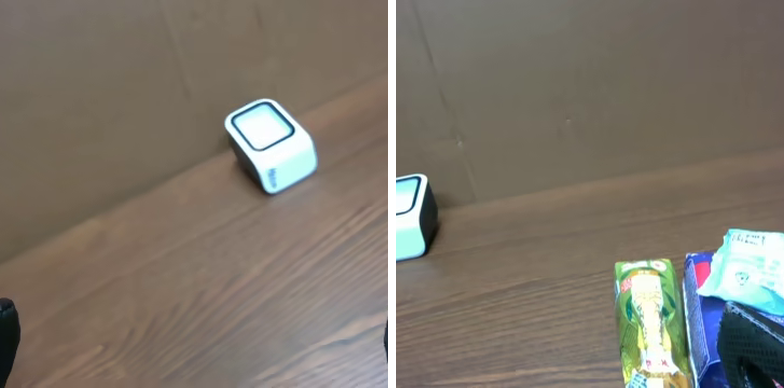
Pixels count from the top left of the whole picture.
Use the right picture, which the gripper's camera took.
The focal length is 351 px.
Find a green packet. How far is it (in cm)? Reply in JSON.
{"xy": [652, 322], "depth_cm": 26.4}
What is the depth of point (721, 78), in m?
0.567
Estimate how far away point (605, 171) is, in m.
0.636
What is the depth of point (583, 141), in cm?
61.4
